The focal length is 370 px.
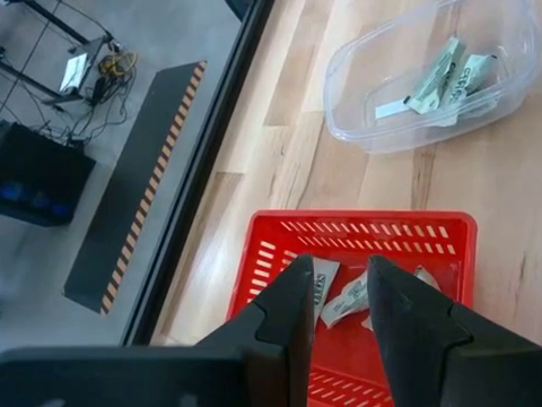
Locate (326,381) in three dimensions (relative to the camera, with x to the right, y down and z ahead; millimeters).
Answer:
(37, 117, 235)

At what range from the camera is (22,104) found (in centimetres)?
339.3

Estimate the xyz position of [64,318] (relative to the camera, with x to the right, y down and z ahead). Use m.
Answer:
(-1.024, 0.574, 1.924)

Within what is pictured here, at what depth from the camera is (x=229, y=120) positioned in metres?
0.419

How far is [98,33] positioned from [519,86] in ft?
11.471

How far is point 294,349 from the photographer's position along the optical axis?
0.067m

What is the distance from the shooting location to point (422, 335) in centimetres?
6.5

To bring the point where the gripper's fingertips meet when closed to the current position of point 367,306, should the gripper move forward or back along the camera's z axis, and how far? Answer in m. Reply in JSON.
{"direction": "forward", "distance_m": 0.133}

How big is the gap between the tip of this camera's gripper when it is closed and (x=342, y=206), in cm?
19.0

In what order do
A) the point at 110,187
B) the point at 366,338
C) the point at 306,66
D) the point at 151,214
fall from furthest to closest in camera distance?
1. the point at 110,187
2. the point at 151,214
3. the point at 306,66
4. the point at 366,338

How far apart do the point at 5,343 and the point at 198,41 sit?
6.651 ft

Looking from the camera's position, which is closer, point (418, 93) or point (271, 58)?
point (418, 93)

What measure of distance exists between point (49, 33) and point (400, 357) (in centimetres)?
448.6

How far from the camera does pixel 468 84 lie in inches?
9.66

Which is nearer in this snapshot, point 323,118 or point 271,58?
point 323,118

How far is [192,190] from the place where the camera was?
0.392 m

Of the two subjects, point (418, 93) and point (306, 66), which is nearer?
point (418, 93)

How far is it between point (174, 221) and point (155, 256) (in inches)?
1.55

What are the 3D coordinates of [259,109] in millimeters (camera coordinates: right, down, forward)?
(-12, -101, 398)

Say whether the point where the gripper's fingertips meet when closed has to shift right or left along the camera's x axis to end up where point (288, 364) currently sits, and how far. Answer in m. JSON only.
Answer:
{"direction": "left", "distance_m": 0.018}

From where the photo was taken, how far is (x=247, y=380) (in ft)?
0.122

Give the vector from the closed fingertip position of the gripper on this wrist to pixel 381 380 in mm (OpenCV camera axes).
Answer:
(48, 92, 116)

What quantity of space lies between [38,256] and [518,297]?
8.631 ft

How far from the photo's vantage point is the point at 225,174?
390mm

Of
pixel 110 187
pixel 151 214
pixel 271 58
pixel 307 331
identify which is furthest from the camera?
pixel 110 187

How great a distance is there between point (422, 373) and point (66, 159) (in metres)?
2.501

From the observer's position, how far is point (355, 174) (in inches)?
11.68
